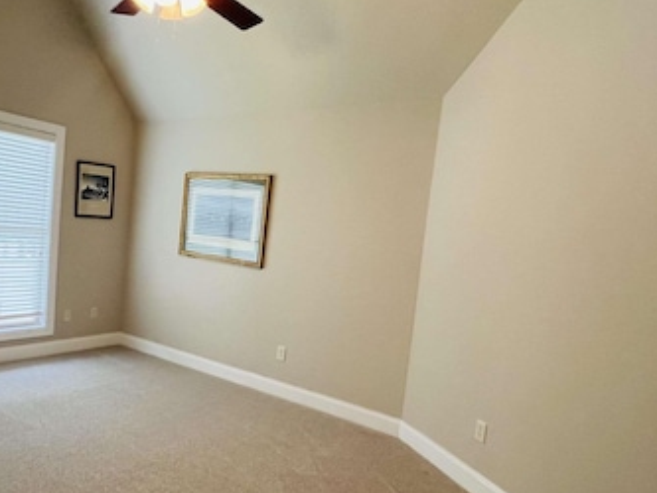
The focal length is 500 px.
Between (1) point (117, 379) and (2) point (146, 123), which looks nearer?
(1) point (117, 379)

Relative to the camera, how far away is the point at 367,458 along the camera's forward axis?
326 cm

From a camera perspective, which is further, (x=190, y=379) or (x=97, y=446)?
(x=190, y=379)

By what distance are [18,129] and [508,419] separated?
14.2 feet

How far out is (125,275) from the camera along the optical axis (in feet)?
17.2

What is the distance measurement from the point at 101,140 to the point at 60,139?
0.47 m

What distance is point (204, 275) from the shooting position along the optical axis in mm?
4759

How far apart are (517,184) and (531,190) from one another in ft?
0.36

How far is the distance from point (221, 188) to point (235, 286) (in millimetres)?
933

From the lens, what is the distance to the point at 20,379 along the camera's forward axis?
3.75 m

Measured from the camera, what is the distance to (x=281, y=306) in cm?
433

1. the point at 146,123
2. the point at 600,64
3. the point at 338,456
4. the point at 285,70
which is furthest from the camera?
the point at 146,123

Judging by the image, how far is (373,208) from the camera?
3926 mm

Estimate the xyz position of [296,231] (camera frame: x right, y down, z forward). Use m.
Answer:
(-0.31, -0.11, 4.27)

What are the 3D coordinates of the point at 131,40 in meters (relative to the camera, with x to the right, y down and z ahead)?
(-1.78, -1.81, 4.34)

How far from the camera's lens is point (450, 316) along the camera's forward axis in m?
3.34

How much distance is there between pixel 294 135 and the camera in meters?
4.32

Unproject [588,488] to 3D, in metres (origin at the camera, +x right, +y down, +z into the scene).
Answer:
(1.10, 1.06, 2.37)

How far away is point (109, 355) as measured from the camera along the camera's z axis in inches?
188

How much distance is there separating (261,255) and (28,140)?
2366 millimetres

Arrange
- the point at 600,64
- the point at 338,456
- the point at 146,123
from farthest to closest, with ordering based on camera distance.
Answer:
the point at 146,123 → the point at 338,456 → the point at 600,64

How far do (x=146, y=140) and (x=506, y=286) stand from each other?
12.7ft

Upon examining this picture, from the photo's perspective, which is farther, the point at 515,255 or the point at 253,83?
the point at 253,83
